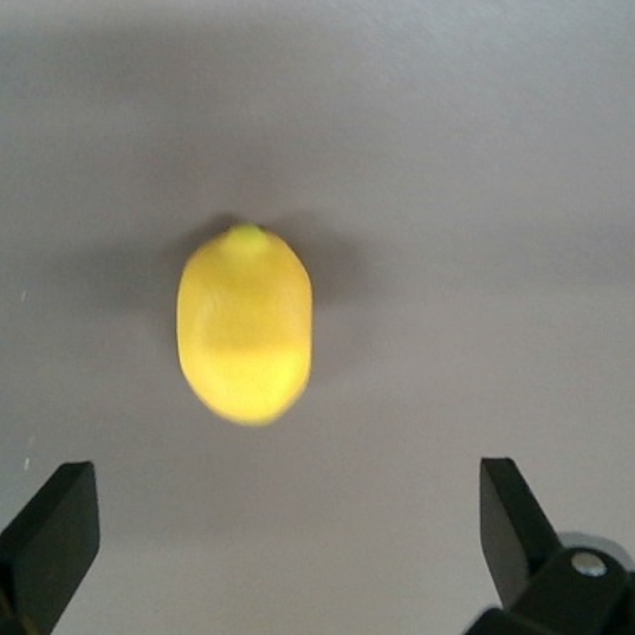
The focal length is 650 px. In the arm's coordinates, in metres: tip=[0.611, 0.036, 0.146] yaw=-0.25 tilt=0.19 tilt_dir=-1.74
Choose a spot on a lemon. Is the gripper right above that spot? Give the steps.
Lemon: at (242, 323)
Going straight down, the gripper lands at: (298, 293)
Gap right in the image ~ -0.022 m
Gap up in the image ~ -0.006 m
Image right, in the arm's axes = (cos(yaw), sin(yaw)) = (cos(-0.25), sin(-0.25)) = (0.969, -0.247)
Image up, in the arm's axes = (-sin(yaw), cos(yaw)) = (0.247, 0.969)
Move = gap right * image right + gap up * image up = -0.022 * (0.969, -0.247) + (-0.006) * (0.247, 0.969) = (-0.023, 0.000) m
Target = tip + move = (0.611, 0.036) + (-0.023, 0.000) = (0.588, 0.036) m
Length of the move = sqrt((-0.023)**2 + 0.000**2) = 0.023 m
Lined up (within 0.02 m)? 0.023 >= 0.02, so no
